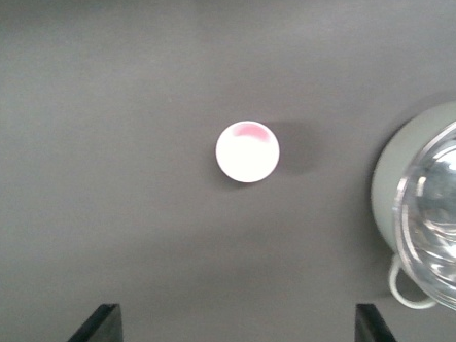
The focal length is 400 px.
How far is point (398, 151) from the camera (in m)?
0.49
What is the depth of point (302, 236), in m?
0.59
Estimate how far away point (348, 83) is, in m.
0.54
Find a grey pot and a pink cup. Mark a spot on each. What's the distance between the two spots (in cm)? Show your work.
Grey pot: pixel (389, 187), depth ≈ 48.6 cm
Pink cup: pixel (247, 151), depth ≈ 54.6 cm
Gap across the image ≈ 18.1 cm
Depth gap = 54.6 - 48.6 = 6.0 cm
Straight-line distance = sqrt(gap across the image^2 + depth gap^2) = sqrt(18.1^2 + 6.0^2) = 19.1 cm
